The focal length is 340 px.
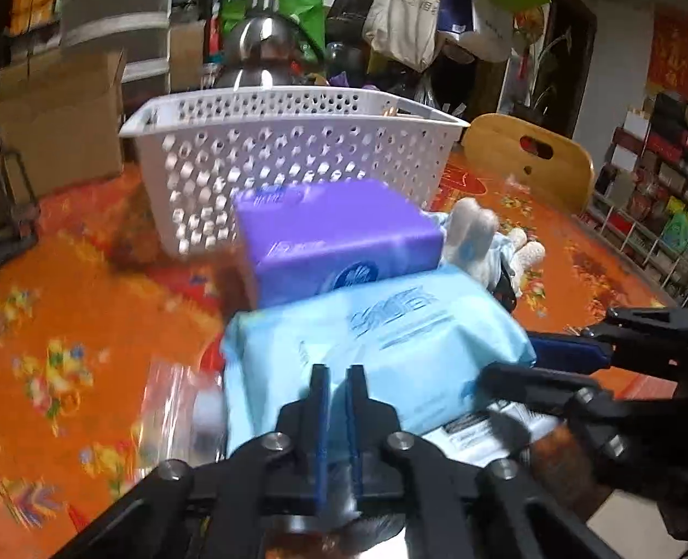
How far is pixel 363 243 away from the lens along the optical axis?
0.618 feet

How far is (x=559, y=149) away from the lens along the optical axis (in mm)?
711

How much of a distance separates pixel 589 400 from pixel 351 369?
0.10 meters

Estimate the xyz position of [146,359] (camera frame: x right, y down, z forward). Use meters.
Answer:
(-0.132, 0.053, 0.192)

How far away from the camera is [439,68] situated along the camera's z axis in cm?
95.5

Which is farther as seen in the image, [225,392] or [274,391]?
[225,392]

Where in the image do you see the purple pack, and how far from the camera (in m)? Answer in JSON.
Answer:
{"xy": [338, 247], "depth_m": 0.182}

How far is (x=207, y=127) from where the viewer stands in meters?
0.20

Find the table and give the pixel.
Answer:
(43, 324)

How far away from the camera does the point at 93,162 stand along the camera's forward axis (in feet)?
1.29

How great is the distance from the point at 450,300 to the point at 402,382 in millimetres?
55

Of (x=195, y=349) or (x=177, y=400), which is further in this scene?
(x=195, y=349)

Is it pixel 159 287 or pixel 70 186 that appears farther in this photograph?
pixel 70 186

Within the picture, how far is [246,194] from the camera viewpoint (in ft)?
0.73

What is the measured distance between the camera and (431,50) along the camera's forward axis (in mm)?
808

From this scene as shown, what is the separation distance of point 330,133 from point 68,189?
1.490ft

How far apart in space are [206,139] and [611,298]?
446mm

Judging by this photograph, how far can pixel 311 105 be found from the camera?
1.341 ft

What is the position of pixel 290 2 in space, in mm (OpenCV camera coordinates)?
(-180, -982, 876)
